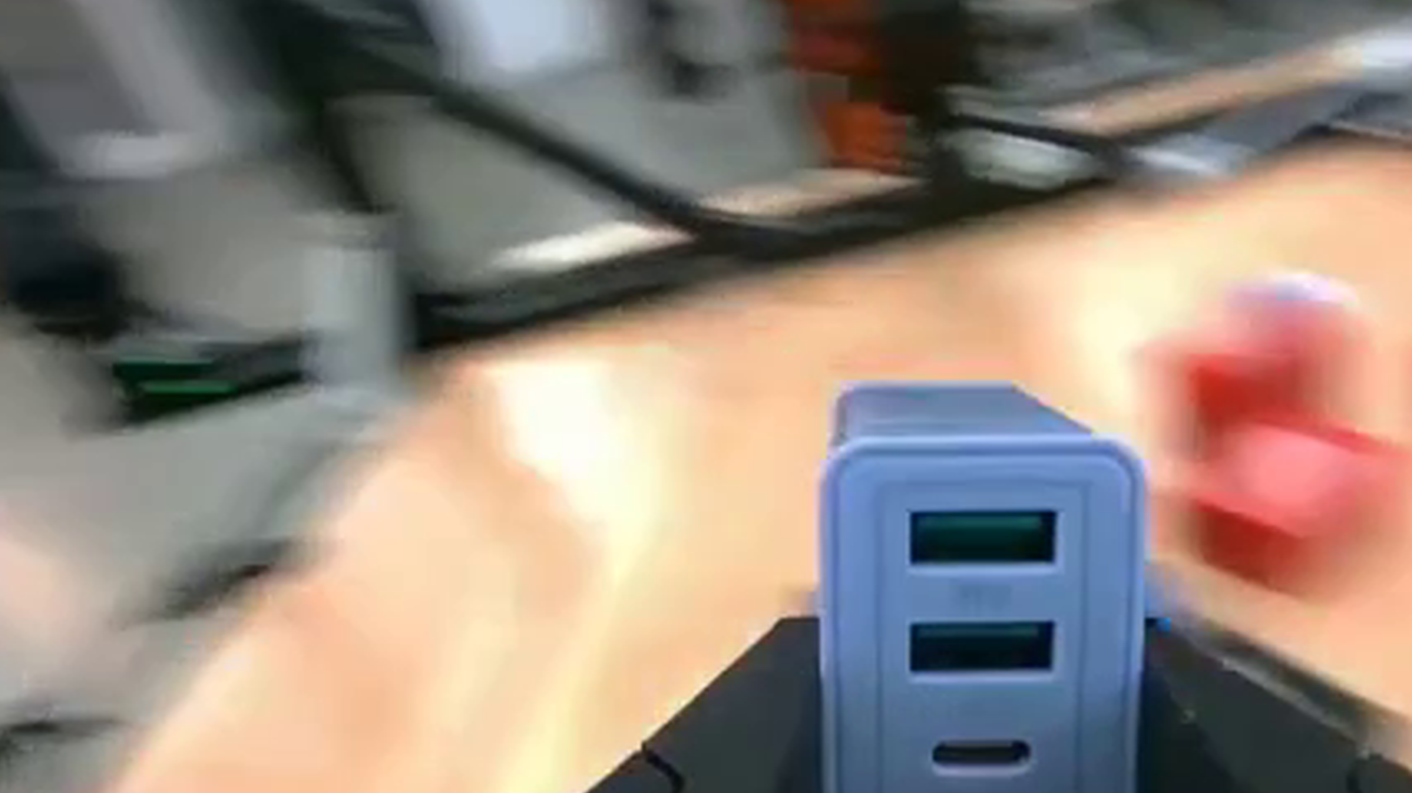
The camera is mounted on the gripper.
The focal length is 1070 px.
Q: width of the red block at x=1291, y=493?
A) 6.2 cm
B) 3.3 cm
A: A)
